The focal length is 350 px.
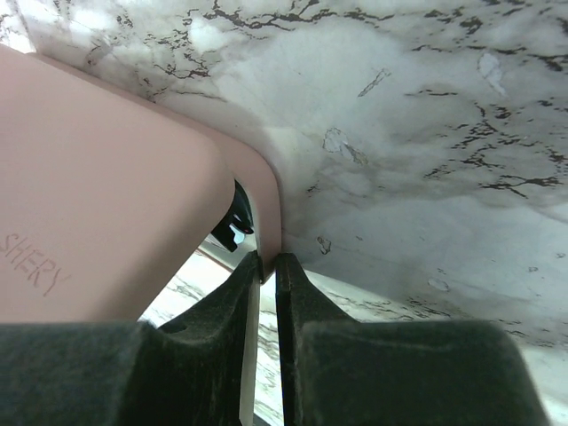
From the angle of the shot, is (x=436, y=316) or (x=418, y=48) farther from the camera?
(x=436, y=316)

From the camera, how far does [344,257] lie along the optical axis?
0.127 metres

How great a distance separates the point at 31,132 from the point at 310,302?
0.094m

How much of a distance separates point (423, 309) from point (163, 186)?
0.093m

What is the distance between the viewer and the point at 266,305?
0.203 m

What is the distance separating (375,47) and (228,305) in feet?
0.226

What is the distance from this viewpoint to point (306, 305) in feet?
0.287

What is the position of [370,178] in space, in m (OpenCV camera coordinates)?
(0.023, -0.010, 0.097)

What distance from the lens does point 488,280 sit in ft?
0.308

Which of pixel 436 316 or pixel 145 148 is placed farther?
pixel 436 316

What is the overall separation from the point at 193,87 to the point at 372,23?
0.069 meters

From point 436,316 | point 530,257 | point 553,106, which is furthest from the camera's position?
point 436,316

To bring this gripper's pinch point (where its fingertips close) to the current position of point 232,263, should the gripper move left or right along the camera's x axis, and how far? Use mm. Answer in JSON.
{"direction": "left", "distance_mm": 19}

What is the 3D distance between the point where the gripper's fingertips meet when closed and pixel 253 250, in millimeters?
9

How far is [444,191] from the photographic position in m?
0.085

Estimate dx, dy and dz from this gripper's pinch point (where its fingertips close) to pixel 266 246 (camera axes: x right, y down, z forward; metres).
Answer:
(0.000, -0.006, -0.016)

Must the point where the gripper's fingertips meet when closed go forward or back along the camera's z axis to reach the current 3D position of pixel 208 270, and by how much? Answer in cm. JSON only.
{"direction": "forward", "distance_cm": 7.8}

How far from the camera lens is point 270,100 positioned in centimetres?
10.1

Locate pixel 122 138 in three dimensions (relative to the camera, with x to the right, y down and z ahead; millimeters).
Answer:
(-46, -21, 97)

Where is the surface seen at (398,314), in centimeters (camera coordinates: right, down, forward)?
(4.2, 3.7, 12.9)

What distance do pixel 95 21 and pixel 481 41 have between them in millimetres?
132

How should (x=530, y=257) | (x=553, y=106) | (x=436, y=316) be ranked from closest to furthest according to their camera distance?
1. (x=553, y=106)
2. (x=530, y=257)
3. (x=436, y=316)

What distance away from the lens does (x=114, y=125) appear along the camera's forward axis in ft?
0.326

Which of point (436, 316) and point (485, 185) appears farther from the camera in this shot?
point (436, 316)

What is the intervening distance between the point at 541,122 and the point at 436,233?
0.127 feet

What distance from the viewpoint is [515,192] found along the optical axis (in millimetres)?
75

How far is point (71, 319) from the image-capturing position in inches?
2.93
